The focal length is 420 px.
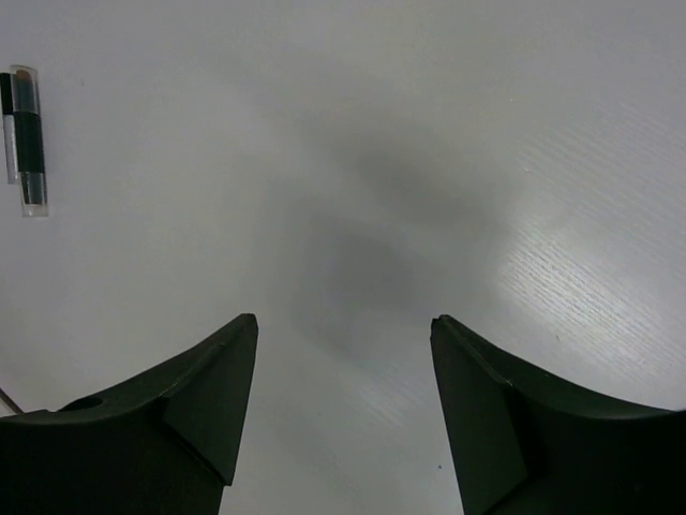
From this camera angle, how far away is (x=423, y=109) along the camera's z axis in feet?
0.867

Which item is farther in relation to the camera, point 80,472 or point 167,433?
point 167,433

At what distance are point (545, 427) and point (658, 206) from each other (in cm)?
22.7

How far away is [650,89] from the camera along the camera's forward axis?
0.230 metres

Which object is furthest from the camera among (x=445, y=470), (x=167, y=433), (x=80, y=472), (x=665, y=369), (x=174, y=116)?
(x=174, y=116)

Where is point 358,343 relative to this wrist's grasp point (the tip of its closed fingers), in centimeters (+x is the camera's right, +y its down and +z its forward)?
(0.8, 3.4, 14.0)

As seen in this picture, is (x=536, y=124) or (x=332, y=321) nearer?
(x=536, y=124)

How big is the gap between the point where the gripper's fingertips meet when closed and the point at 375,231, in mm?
138

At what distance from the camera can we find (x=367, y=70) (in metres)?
0.272

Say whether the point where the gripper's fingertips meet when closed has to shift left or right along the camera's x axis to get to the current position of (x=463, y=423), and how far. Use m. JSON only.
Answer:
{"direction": "right", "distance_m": 0.033}

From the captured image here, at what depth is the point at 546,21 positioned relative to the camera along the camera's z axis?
24.1 centimetres

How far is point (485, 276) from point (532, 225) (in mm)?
41

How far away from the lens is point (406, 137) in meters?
0.269

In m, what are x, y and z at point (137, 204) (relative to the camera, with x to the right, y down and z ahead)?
(-0.168, -0.046, 0.330)

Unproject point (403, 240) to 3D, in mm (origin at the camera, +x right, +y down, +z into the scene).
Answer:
(34, -14, 275)

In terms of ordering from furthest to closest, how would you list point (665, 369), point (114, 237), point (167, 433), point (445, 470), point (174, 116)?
point (114, 237) > point (174, 116) > point (445, 470) > point (665, 369) > point (167, 433)

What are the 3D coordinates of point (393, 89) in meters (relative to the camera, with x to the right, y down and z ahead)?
(0.027, -0.110, 0.268)

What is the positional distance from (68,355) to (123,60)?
0.250m

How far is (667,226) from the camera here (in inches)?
9.20

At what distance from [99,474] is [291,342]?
0.250 metres

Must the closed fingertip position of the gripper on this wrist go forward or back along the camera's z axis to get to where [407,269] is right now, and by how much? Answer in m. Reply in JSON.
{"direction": "forward", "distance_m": 0.127}

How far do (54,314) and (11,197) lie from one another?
0.110 meters

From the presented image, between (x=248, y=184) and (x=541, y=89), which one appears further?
(x=248, y=184)

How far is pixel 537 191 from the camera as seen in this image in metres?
0.250

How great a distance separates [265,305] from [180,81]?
0.177 m

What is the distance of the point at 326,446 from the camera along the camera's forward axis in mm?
302

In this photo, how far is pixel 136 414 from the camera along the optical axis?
2.65 inches
